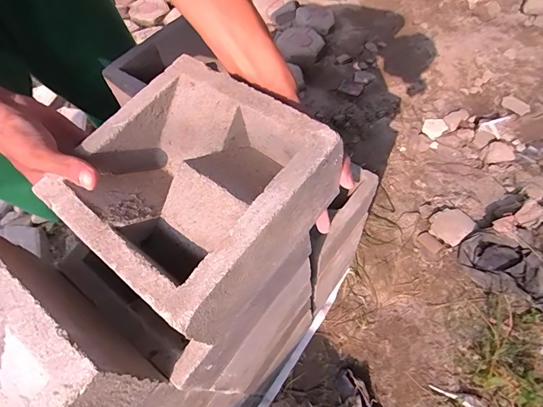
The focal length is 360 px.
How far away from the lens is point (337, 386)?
0.821 m

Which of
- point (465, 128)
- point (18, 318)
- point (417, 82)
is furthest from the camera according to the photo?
point (417, 82)

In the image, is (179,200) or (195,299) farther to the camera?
(179,200)

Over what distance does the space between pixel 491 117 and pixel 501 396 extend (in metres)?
0.995

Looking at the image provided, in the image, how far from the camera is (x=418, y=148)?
1266 millimetres

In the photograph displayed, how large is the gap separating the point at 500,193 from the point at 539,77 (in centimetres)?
72.7

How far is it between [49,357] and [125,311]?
0.438 feet

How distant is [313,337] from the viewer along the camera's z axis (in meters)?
0.900

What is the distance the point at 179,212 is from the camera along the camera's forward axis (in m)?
0.319

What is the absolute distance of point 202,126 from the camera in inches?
14.07

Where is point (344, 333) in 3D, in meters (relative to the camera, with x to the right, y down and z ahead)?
(0.184, 0.331, 0.900)

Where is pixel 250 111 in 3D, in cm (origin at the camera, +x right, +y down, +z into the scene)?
(-2.0, -8.6, 33.0)

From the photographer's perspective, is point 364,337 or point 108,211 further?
point 364,337

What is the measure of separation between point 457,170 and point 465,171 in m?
0.023

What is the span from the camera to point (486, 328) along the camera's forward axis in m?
0.848

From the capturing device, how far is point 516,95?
142.1 cm

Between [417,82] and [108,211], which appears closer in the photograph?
[108,211]

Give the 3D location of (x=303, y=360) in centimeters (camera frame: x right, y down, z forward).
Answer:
(7.9, 38.9, 87.8)

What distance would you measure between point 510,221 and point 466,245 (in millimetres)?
130

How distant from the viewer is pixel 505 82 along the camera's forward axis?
1.412m

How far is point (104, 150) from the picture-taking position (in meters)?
0.335

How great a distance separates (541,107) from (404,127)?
1.747ft

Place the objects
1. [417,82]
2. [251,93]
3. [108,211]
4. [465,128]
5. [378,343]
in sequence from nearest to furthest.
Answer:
[108,211] < [251,93] < [378,343] < [465,128] < [417,82]
